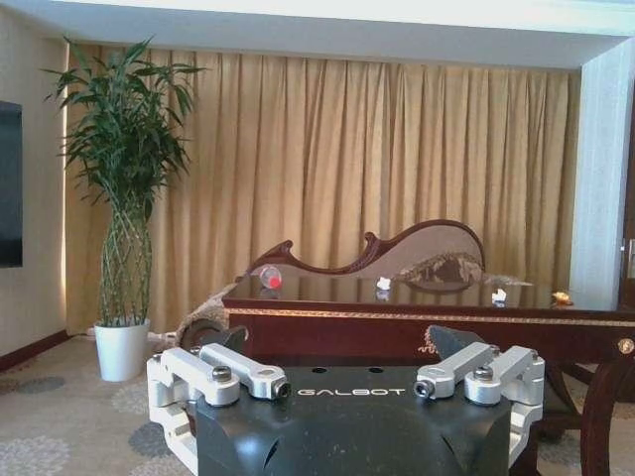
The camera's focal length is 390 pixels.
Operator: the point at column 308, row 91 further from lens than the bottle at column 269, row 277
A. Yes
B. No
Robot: A
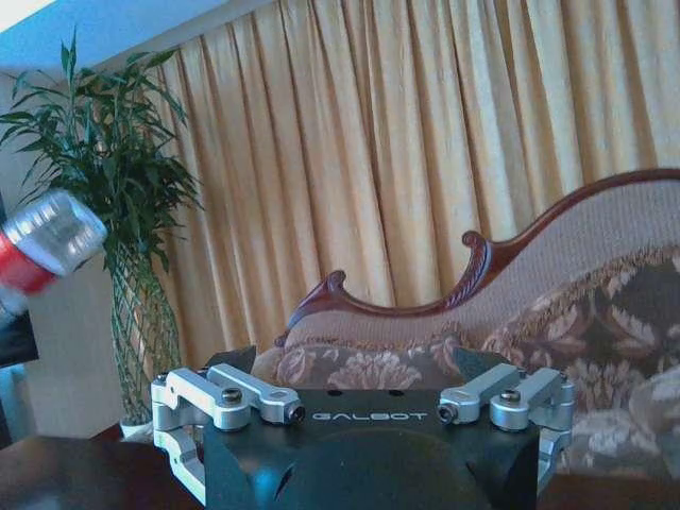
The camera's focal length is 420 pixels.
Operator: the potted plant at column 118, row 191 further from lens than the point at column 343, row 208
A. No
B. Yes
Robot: A
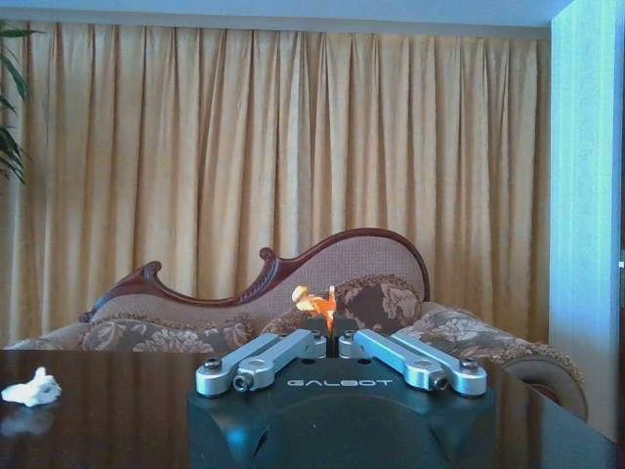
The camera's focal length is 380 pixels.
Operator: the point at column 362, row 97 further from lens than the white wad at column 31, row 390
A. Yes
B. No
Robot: A
